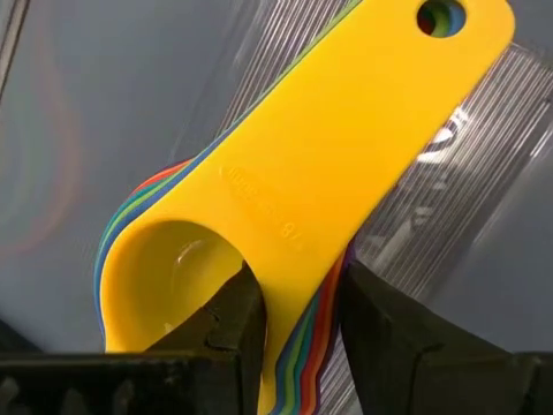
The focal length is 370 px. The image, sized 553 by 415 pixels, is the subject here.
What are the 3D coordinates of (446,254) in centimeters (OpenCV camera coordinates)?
(6.8, 1.9, 15.1)

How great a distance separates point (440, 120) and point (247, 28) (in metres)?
0.103

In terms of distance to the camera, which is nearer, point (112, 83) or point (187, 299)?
point (187, 299)

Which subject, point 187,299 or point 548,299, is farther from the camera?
point 548,299

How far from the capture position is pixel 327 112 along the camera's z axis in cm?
8.4

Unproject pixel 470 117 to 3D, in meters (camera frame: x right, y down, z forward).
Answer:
(0.072, -0.034, 0.140)

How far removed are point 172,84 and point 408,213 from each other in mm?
115

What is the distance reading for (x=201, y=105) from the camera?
16.3cm

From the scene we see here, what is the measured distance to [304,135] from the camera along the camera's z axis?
3.34 inches

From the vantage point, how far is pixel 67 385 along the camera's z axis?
3.5 centimetres

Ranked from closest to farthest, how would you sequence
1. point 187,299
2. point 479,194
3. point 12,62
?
point 187,299 → point 479,194 → point 12,62

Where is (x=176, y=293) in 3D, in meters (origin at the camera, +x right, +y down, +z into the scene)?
(-0.031, 0.027, 0.116)

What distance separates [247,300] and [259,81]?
0.351 feet

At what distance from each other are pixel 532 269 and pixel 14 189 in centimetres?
24.5

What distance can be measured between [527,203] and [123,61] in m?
0.178

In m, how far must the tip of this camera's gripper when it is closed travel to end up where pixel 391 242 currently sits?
0.060

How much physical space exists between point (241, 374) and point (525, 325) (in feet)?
0.458

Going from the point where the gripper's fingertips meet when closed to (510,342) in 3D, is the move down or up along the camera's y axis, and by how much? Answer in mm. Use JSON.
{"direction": "down", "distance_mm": 35}

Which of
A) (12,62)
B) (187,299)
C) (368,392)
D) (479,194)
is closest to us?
(368,392)

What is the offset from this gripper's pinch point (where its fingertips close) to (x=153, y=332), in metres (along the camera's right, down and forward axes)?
(-0.045, 0.017, 0.001)

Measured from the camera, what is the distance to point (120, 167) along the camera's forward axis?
0.178m

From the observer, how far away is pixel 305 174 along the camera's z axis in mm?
85

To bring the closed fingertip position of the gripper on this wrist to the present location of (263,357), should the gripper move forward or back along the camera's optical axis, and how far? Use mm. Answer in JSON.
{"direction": "back", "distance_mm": 22}

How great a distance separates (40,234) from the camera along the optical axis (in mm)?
195

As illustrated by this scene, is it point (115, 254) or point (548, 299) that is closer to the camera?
point (115, 254)

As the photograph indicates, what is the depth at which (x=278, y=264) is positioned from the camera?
8.5 centimetres

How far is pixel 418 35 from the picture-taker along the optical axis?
0.267ft
